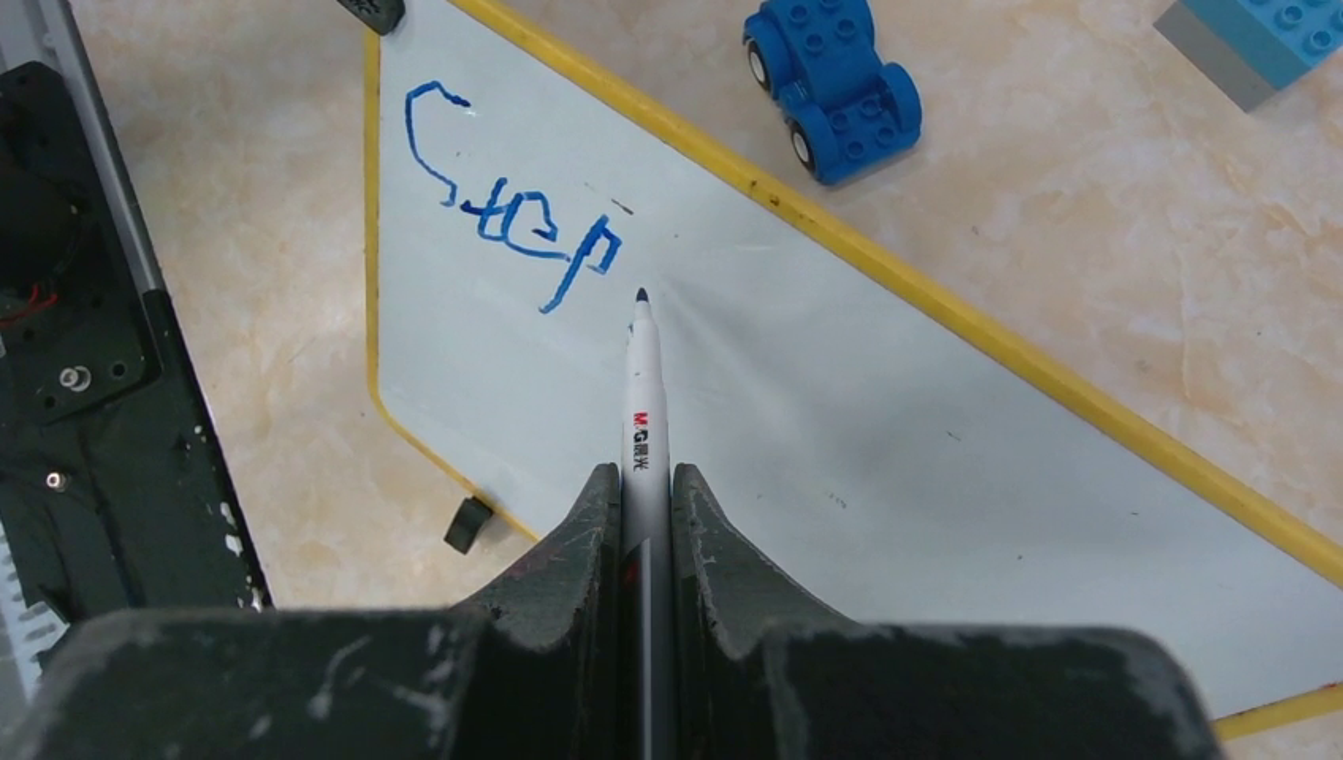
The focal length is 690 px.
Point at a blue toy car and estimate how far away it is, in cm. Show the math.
Location: (846, 95)
Opposite edges: (779, 105), (875, 54)
Size in the image = √((875 - 779)² + (105 - 54)²) = 109 px
Actual size ≈ 4.9 cm
Depth = focal length × actual size / size in the image = 690 × 4.9 / 109 = 31.0 cm
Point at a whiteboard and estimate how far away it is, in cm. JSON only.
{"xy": [944, 502], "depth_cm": 18.0}
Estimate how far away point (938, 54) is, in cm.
34.7
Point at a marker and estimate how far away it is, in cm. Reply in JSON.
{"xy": [645, 458], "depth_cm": 13.8}
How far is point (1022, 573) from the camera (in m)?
0.179
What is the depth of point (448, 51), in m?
0.186
